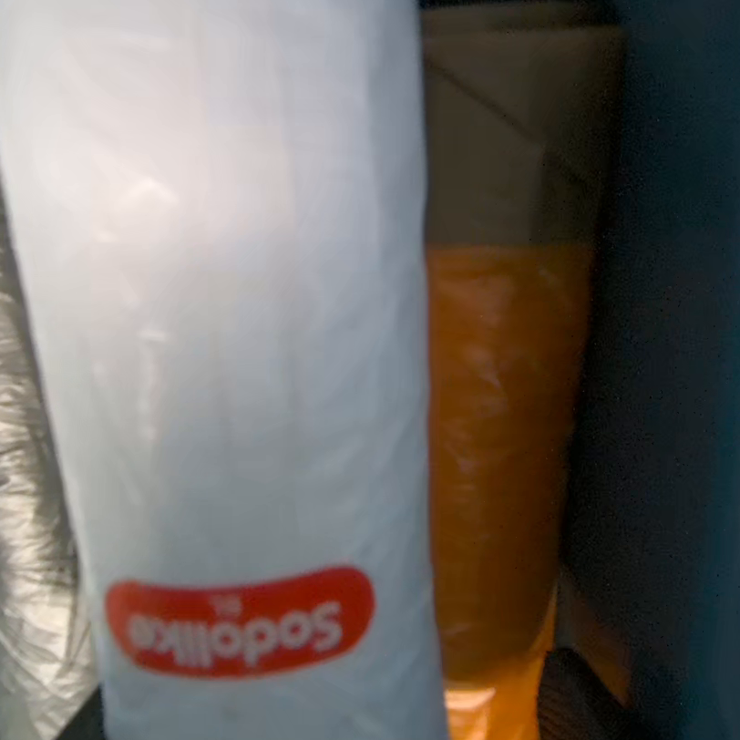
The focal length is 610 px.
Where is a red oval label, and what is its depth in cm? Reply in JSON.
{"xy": [297, 621], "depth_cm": 6.1}
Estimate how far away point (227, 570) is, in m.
0.059
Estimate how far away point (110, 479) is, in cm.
6.1
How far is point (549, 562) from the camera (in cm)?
10.2
